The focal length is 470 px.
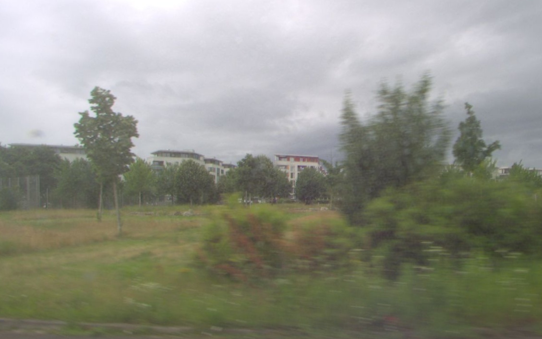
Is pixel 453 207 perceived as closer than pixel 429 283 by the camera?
No

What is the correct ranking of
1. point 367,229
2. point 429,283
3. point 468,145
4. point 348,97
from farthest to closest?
point 468,145
point 348,97
point 367,229
point 429,283

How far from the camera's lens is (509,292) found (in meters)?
5.84

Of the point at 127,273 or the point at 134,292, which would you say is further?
the point at 127,273

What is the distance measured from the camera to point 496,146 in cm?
2679

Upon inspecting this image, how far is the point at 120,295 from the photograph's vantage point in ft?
21.7

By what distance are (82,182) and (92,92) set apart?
6774 centimetres

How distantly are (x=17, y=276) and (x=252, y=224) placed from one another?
4.67m

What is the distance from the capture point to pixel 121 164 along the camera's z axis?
2039cm

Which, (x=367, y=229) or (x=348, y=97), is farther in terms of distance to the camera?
(x=348, y=97)

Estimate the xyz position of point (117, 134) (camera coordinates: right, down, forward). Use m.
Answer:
(-6.06, -1.30, 19.92)

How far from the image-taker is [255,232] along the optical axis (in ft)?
24.9

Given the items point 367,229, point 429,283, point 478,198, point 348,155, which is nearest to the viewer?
point 429,283

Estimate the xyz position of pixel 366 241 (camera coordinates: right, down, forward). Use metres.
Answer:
(1.57, 1.13, 7.54)

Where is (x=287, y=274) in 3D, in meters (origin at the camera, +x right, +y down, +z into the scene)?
(0.27, 1.54, 7.13)

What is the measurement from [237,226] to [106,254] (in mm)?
6225

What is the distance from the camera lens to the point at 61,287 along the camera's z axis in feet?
25.9

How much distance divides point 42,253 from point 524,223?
11.7 m

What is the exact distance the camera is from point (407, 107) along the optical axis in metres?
9.71

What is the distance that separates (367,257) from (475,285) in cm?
200

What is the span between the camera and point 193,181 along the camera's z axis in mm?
76854

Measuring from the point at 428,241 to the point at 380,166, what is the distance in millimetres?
3310

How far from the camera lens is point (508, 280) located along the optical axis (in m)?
6.00
